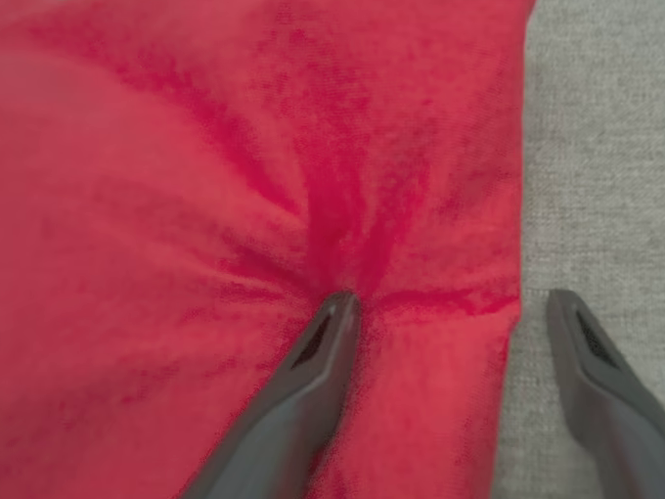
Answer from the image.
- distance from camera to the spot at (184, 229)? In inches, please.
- Roughly 4.1 inches
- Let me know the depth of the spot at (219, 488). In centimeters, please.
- Roughly 6.7 centimeters
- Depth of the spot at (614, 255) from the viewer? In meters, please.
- Roughly 0.091 meters
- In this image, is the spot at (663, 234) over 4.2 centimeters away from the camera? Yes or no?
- Yes
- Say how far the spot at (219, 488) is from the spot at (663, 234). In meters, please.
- Roughly 0.093 meters
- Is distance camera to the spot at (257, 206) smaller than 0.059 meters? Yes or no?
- No
